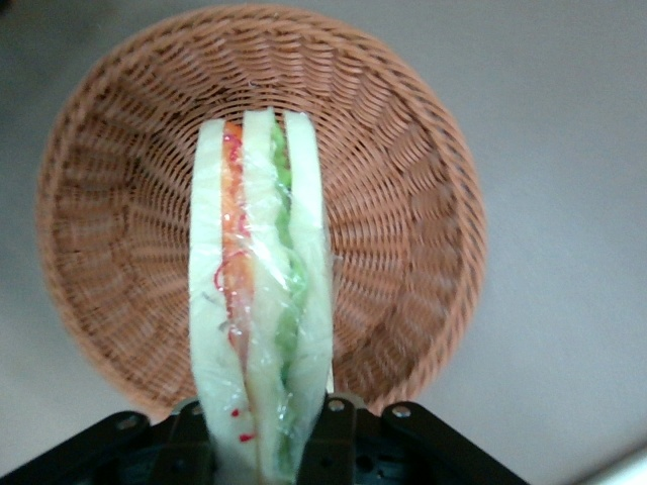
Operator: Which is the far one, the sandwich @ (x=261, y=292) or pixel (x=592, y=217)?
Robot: That would be pixel (x=592, y=217).
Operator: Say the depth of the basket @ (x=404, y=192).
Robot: Estimated at 282 mm.
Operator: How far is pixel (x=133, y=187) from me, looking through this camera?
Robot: Maybe 289 mm.
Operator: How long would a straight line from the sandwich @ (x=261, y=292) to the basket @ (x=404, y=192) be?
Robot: roughly 199 mm
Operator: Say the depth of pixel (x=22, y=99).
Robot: It's 296 mm away.
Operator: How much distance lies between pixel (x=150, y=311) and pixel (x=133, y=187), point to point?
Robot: 97 mm or so.
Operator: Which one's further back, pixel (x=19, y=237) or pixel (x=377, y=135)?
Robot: I'd go with pixel (x=19, y=237).
